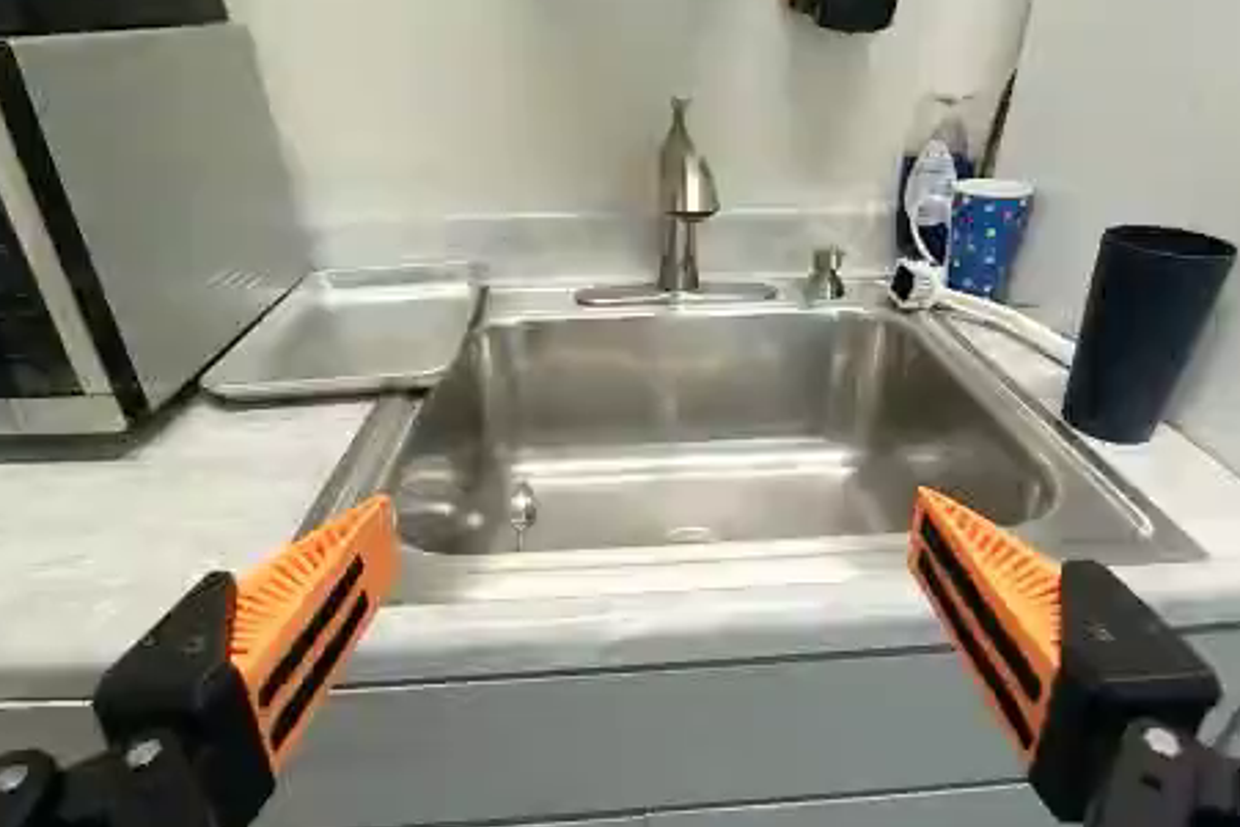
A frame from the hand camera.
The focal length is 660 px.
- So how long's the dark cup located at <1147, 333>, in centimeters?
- Probably 18.4 cm.
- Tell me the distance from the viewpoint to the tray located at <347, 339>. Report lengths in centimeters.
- Roughly 72.6 cm.
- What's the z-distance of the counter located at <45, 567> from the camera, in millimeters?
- Depth: 442 mm.
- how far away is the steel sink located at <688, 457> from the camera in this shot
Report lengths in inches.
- 33.8 in.
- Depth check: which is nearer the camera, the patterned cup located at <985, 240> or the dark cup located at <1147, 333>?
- The dark cup sits closer.
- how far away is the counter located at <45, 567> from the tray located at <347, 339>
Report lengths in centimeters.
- Around 33.9 cm.
